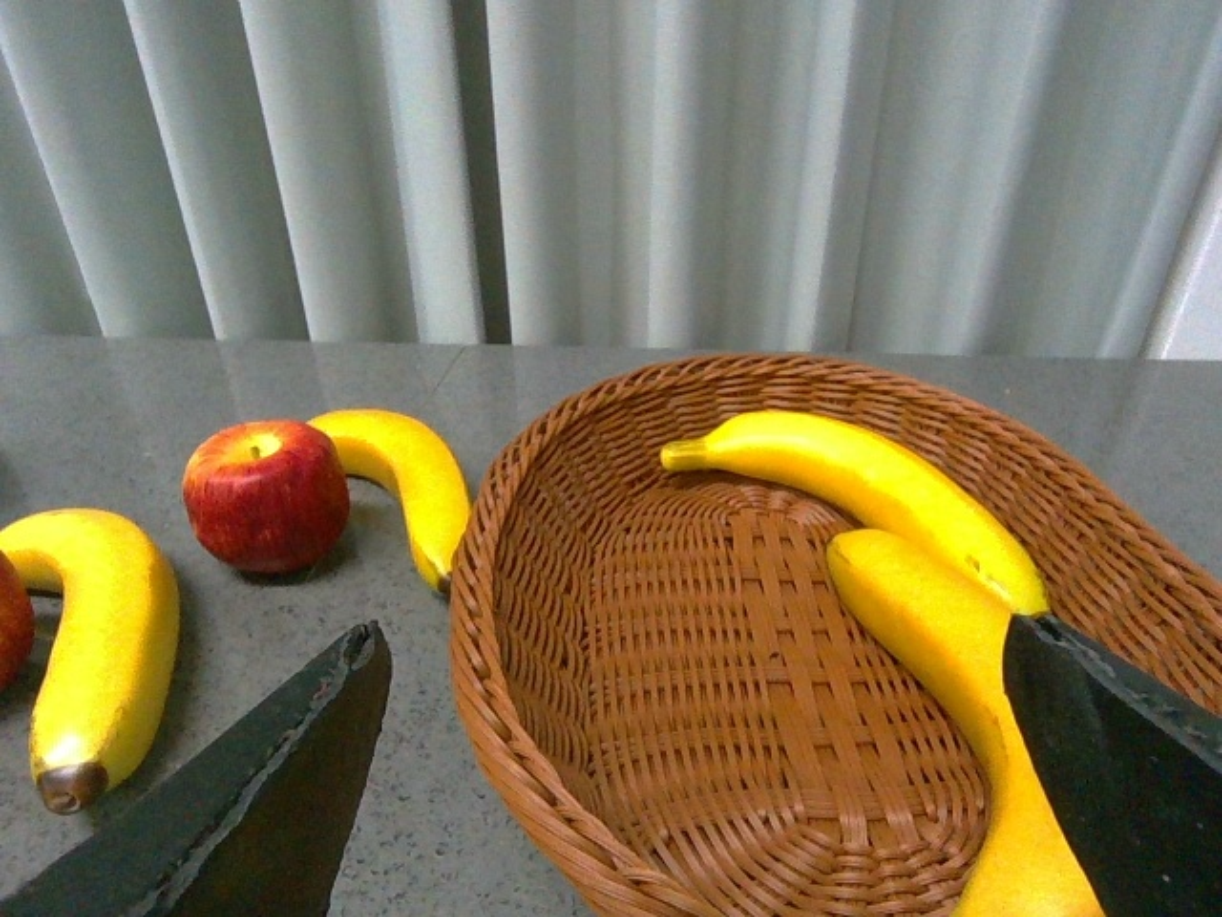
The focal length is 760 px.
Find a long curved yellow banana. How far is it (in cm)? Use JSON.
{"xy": [825, 457], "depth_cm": 37.9}
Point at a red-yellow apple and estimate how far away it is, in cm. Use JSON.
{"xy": [264, 482], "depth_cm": 33.9}
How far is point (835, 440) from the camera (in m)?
0.38
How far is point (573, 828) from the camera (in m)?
0.17
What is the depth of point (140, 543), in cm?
33.2
